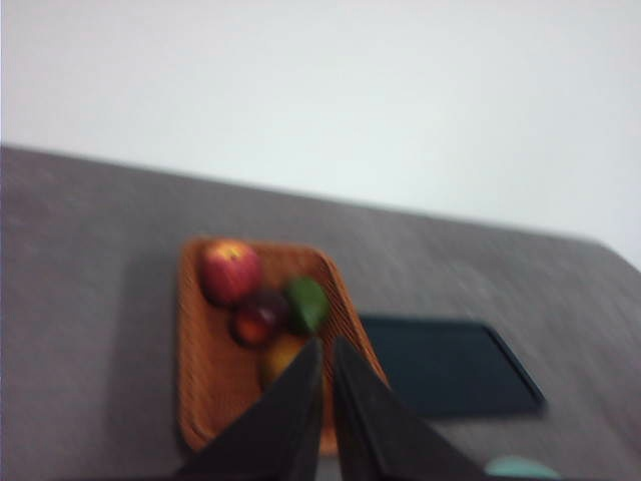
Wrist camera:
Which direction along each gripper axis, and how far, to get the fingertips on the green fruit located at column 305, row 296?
Left by 27 mm; down by 174 mm; forward by 367 mm
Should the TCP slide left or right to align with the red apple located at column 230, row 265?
Left
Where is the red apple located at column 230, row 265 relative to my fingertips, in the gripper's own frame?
Left by 111 mm; down by 134 mm; forward by 367 mm
